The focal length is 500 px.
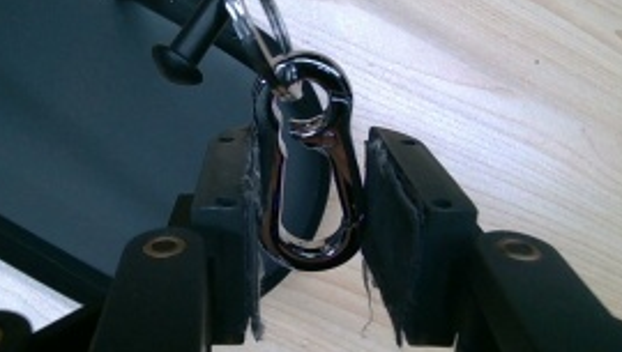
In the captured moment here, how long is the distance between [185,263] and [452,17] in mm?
257

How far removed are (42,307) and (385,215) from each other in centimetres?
22.2

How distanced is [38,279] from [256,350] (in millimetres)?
117

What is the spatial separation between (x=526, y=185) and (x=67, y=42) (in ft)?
0.850

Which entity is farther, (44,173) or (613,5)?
(613,5)

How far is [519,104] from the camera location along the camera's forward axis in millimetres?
286

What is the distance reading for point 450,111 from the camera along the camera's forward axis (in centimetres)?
28.1

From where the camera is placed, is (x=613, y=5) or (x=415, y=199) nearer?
(x=415, y=199)

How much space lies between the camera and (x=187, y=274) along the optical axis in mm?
66

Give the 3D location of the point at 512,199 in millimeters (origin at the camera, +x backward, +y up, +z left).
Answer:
(-283, -12, -109)

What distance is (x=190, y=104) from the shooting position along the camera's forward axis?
0.849 feet

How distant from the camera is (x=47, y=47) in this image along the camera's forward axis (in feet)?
0.821

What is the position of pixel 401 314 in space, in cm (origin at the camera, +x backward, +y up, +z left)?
(-8.5, -2.3, -1.5)

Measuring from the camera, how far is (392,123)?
0.276 m

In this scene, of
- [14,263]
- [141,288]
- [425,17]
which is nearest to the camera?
[141,288]

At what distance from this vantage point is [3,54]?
0.247 meters

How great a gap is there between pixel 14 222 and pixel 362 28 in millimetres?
210

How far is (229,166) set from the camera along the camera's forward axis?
0.088 m

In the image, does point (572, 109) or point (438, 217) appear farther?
point (572, 109)

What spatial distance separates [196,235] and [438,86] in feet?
0.760

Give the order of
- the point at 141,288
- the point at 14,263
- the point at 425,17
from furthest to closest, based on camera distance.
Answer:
the point at 425,17
the point at 14,263
the point at 141,288

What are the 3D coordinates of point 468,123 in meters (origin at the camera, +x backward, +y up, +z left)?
(-0.282, 0.030, -0.086)

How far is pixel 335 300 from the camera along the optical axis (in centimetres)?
26.6
